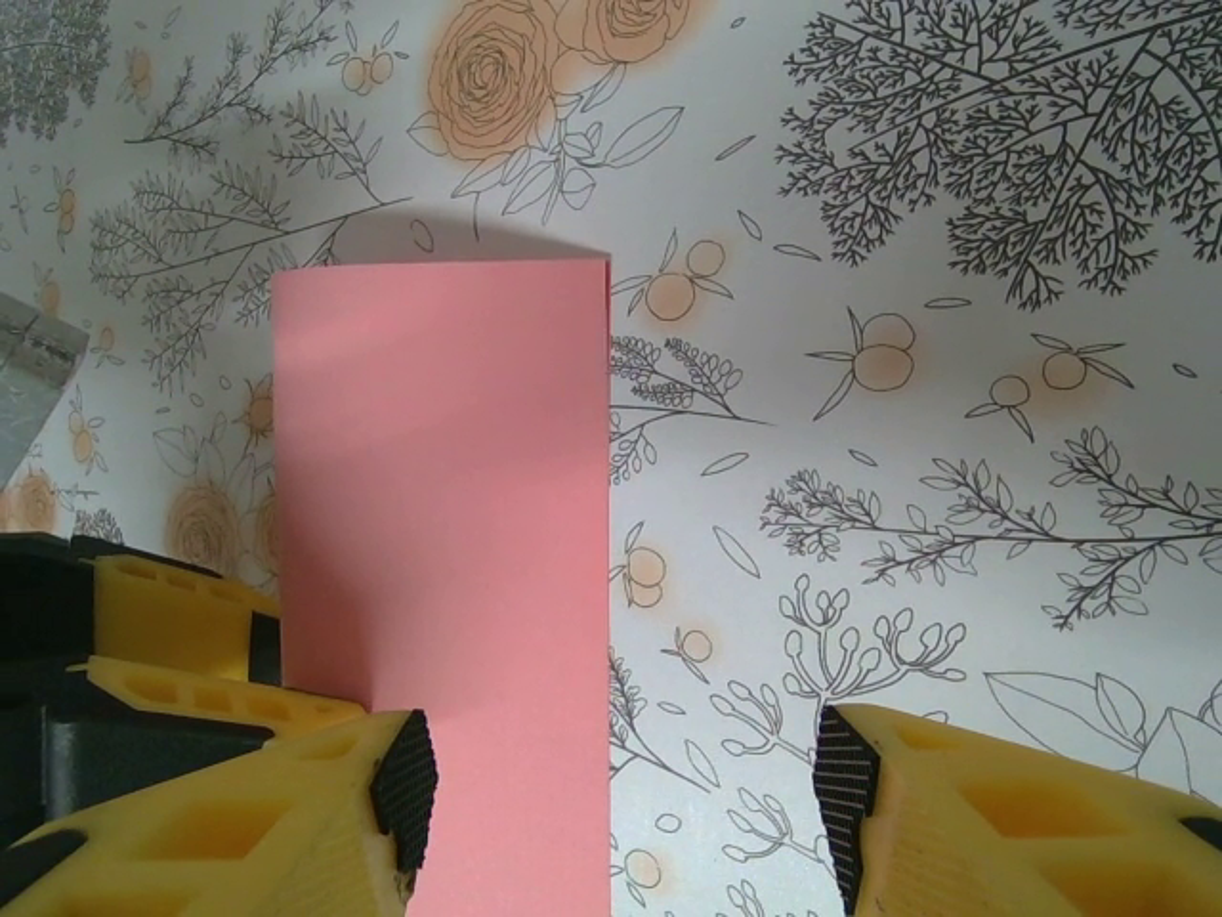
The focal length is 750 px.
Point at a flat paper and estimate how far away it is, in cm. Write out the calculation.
Position in the image: (440, 574)
Edges: (282, 588), (606, 587)
Span in pixels = √((606 − 282)² + (588 − 587)²) = 324 px
Actual span ≈ 8.1 cm
Distance from the camera = focal length × actual span / span in pixels = 750 × 8.1 / 324 = 18.8 cm
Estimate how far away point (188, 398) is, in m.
0.245
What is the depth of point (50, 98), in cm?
28.1
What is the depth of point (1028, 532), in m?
0.132
